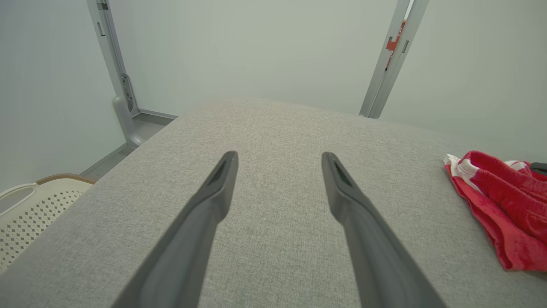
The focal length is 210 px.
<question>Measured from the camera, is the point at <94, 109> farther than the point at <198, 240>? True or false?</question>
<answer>true</answer>
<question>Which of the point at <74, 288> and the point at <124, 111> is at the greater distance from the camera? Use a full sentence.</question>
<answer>Between the point at <74, 288> and the point at <124, 111>, the one lying at greater depth is the point at <124, 111>.</answer>
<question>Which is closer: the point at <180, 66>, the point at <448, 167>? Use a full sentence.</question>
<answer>Weighing the point at <180, 66> against the point at <448, 167> for camera distance, the nearer is the point at <448, 167>.</answer>
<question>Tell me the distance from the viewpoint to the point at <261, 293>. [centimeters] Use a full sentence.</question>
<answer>The z-distance from the camera to the point at <261, 293> is 17.2 cm.</answer>
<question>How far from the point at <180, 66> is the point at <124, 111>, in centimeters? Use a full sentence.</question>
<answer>Measured point to point, the point at <124, 111> and the point at <180, 66> are 26.6 cm apart.</answer>
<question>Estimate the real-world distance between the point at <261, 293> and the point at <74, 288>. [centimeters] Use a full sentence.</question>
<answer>Between the point at <261, 293> and the point at <74, 288>, the distance is 15.1 cm.</answer>
